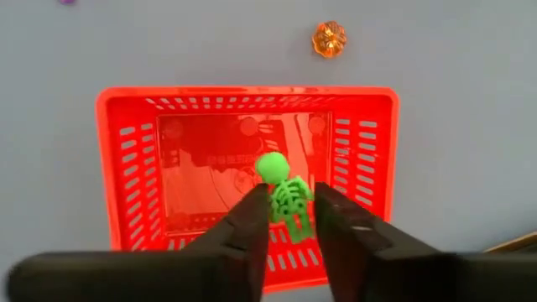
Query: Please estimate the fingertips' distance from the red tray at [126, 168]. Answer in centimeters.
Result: Approx. 8.8 centimeters
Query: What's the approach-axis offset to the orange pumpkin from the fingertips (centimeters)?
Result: Approx. 10.7 centimeters
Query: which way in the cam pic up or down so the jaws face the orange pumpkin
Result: Up
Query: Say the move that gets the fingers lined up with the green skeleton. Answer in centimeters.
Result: Left by 0.4 centimeters / up by 0.4 centimeters
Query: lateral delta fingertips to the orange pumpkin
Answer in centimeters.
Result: Right by 3.2 centimeters
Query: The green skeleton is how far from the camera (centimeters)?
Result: Approx. 10.4 centimeters
